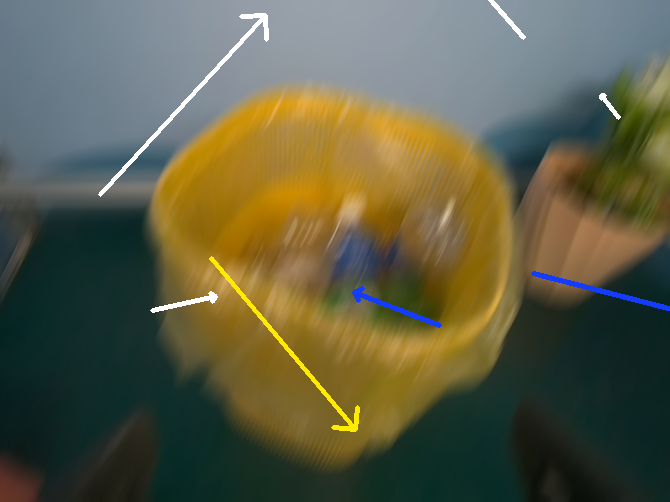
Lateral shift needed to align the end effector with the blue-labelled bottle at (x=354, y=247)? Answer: 35 millimeters right.
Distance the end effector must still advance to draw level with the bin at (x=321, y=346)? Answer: 80 millimeters.
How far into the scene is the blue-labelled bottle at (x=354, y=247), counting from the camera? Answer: 390 millimeters.
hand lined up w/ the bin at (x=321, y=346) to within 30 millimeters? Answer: Nope.
